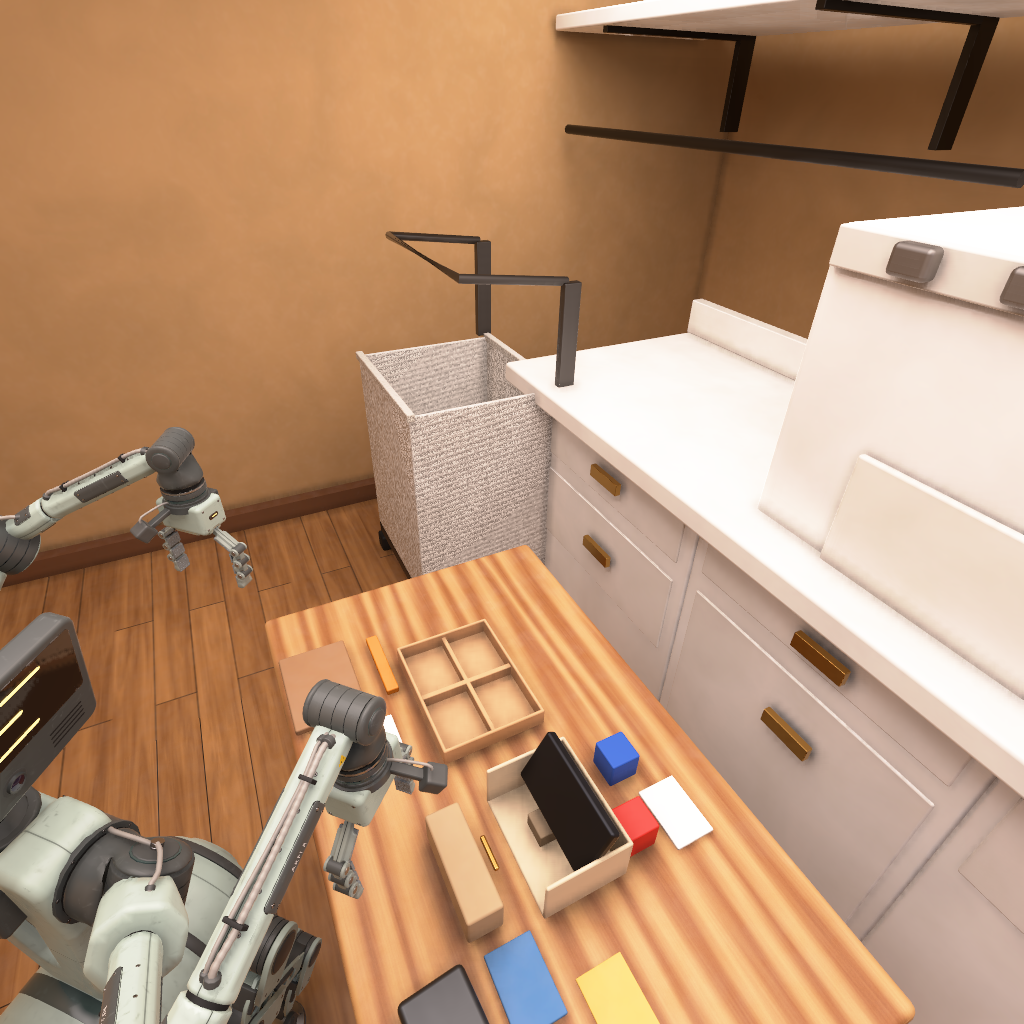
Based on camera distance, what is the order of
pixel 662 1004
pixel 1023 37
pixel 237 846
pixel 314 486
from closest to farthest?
pixel 662 1004, pixel 237 846, pixel 1023 37, pixel 314 486

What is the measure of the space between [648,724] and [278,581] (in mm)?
1975

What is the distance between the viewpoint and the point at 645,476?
62.39 inches

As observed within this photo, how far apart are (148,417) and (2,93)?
110.2 cm

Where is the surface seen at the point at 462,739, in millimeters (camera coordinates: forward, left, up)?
(996, 81, -373)

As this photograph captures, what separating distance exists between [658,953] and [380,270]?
2.56m

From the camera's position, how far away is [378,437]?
232.9 cm

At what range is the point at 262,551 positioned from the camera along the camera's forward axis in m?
2.75

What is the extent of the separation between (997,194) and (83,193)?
10.260 ft

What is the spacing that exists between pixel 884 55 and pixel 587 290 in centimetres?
144.4

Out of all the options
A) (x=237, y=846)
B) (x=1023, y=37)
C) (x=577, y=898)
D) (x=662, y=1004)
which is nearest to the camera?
(x=662, y=1004)

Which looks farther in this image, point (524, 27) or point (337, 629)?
point (524, 27)

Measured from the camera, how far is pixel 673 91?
109.96 inches

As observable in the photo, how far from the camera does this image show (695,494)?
4.865ft

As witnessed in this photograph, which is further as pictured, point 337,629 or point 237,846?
point 237,846

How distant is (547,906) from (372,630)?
60.0 centimetres

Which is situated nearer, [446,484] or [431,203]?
[446,484]

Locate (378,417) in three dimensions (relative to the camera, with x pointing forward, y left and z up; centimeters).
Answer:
(224.4, 49.3, 34.9)

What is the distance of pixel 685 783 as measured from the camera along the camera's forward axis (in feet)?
3.10

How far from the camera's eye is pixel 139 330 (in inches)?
91.88

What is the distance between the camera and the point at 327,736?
55.7 centimetres

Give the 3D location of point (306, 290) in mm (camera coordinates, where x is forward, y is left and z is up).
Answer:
(2528, 854, 920)

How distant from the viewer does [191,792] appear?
1.81 meters
